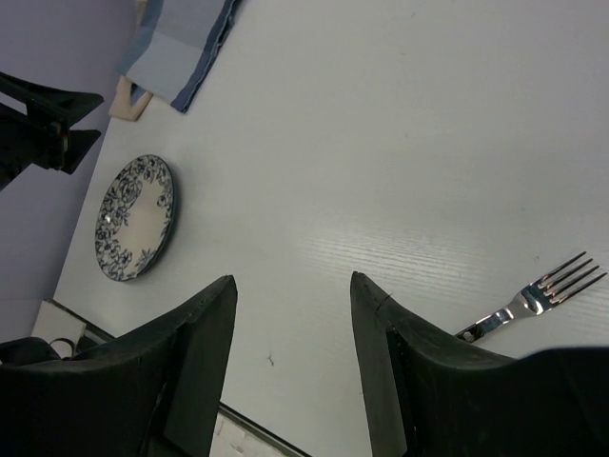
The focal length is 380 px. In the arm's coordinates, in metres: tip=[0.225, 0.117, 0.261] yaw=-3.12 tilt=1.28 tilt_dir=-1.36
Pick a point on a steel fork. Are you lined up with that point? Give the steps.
Steel fork: at (546, 292)
Going straight down, the gripper lands at: (447, 326)
Gap right in the image ~ 0.081 m
Gap up in the image ~ 0.020 m
Image right, in the arm's axes = (cos(yaw), sin(yaw)) = (cos(-3.12), sin(-3.12)) = (-1.000, -0.022)
Image up, in the arm's axes = (-sin(yaw), cos(yaw)) = (0.022, -1.000)
Move = gap right * image right + gap up * image up = 0.081 * (-1.000, -0.022) + 0.020 * (0.022, -1.000) = (-0.081, -0.022) m
New position = tip + move = (0.225, 0.117) + (-0.081, -0.022) = (0.144, 0.095) m
Distance to move = sqrt((-0.081)**2 + (-0.022)**2) = 0.084 m
Lined up (within 0.02 m)? 0.084 >= 0.02, so no
